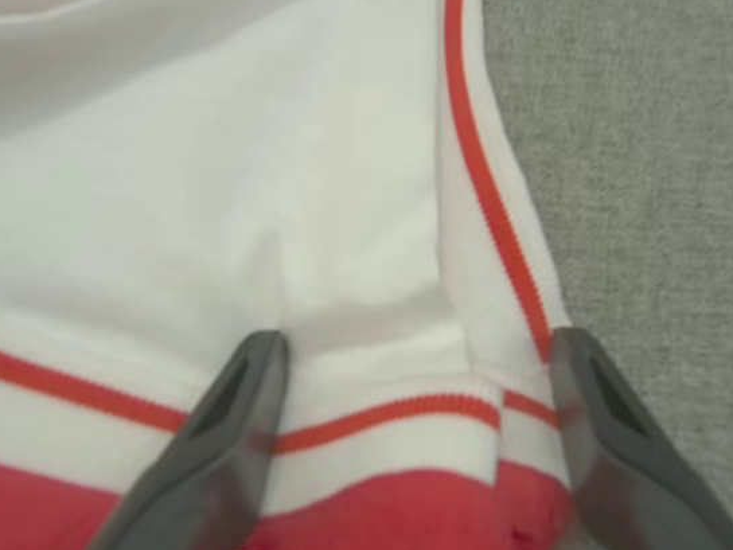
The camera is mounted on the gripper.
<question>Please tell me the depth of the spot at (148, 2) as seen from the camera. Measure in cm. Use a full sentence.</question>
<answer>The camera is separated from the spot at (148, 2) by 12.5cm.</answer>
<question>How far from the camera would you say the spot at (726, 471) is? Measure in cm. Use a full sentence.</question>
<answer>In camera coordinates, the spot at (726, 471) has a depth of 8.9cm.</answer>
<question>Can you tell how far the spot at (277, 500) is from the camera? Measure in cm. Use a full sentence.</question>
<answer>The estimated depth of the spot at (277, 500) from the camera is 8.9cm.</answer>
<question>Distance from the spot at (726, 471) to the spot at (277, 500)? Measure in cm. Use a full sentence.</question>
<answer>As the crow flies, the spot at (277, 500) to the spot at (726, 471) is 6.2cm.</answer>
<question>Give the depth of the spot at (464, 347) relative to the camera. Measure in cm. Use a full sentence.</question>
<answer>The spot at (464, 347) lies at roughly 9.6cm from the camera.</answer>
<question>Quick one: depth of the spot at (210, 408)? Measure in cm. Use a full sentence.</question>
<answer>In camera coordinates, the spot at (210, 408) has a depth of 8.6cm.</answer>
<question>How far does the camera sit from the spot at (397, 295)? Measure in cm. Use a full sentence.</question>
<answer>In camera coordinates, the spot at (397, 295) has a depth of 9.9cm.</answer>
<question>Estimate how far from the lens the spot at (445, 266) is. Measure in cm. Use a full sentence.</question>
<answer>Along the camera's viewing axis, the spot at (445, 266) is 10.5cm out.</answer>
